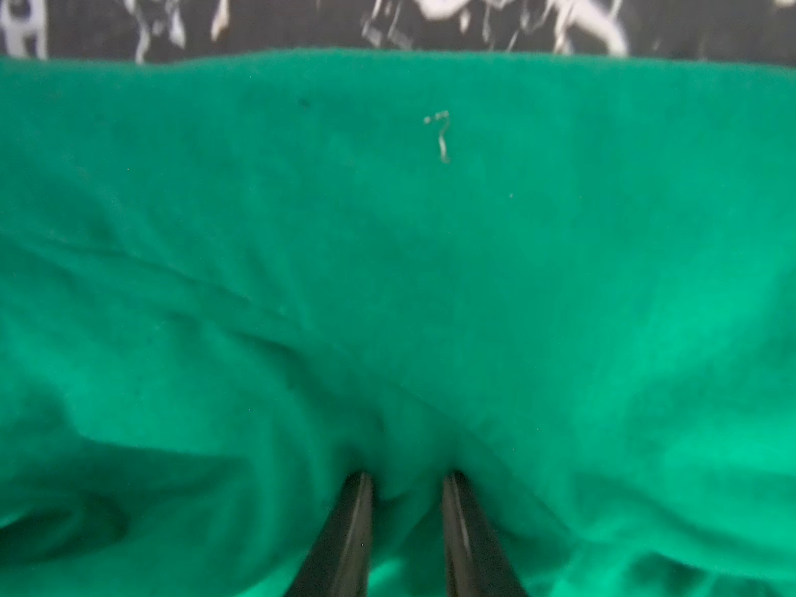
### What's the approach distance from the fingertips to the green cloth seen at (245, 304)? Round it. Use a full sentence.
In the pointing direction, the distance still to close between the jaws and the green cloth seen at (245, 304) is 2 centimetres.

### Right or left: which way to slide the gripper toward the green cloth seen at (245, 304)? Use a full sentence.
Horizontally, the green cloth seen at (245, 304) is offset from the gripper to the left.

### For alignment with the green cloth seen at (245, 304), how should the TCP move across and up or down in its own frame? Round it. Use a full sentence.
The alignment correction needed for the green cloth seen at (245, 304) in the gripper frame is 5 centimetres left and 4 centimetres up.

